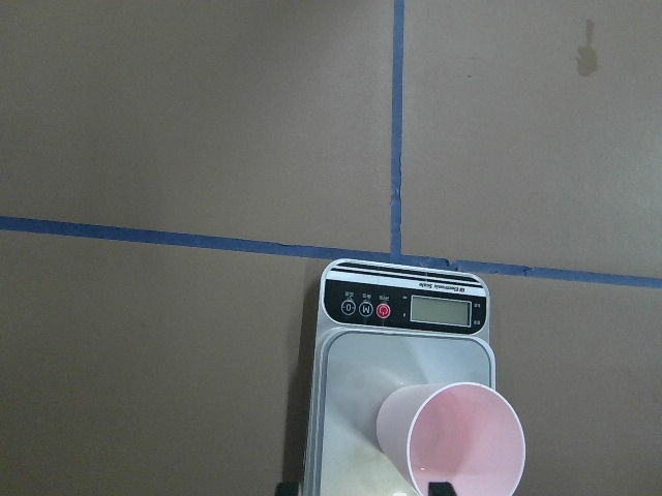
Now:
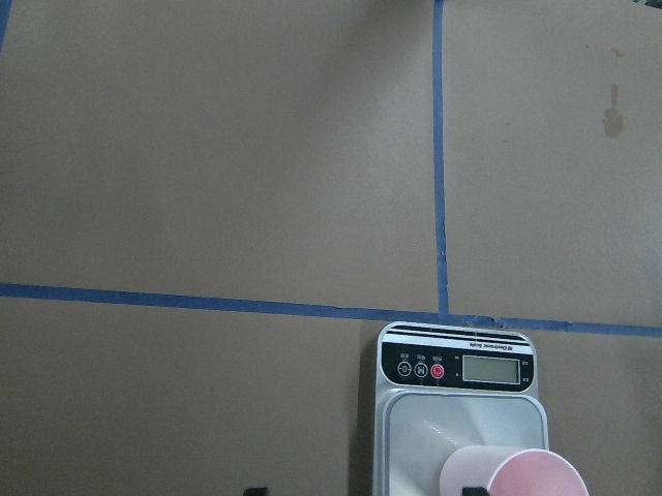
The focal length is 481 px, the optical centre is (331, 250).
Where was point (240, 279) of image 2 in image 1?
[177, 212]
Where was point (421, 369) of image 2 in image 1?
[366, 308]
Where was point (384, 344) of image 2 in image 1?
[327, 281]
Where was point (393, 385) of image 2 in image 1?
[335, 324]
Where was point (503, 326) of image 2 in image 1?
[458, 268]
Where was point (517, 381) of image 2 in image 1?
[468, 324]
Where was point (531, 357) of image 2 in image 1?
[484, 299]
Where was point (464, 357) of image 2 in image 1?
[413, 297]
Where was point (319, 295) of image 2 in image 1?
[262, 230]
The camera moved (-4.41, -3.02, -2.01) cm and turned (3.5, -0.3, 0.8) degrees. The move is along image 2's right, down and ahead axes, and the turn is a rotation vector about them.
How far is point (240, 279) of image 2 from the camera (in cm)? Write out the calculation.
In image 1: (177, 212)
Lens distortion: small
With the camera's turn undone = (177, 212) rotated by (-3.5, 0.3, -0.8) degrees = (180, 244)
Disparity in x = 180 - 240 = -60 px
Pixels from centre = 180 - 331 = -151 px
Depth = (focal length × move right - pixels from centre × move ahead) / disparity = (481 × (-4.41) - (-151) × (-2.01)) / (-60) = (-2121.21 - 303.51) / (-60) = -2424.72 / (-60) = 40.4 cm
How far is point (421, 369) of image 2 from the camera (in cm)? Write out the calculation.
In image 1: (366, 308)
Lens distortion: small
With the camera's turn undone = (366, 308) rotated by (-3.5, 0.3, -0.8) degrees = (370, 338)
Disparity in x = 370 - 421 = -51 px
Pixels from centre = 370 - 331 = 39 px
Depth = (focal length × move right - pixels from centre × move ahead) / disparity = (481 × (-4.41) - 39 × (-2.01)) / (-51) = (-2121.21 - (-78.39)) / (-51) = -2042.82 / (-51) = 40.1 cm
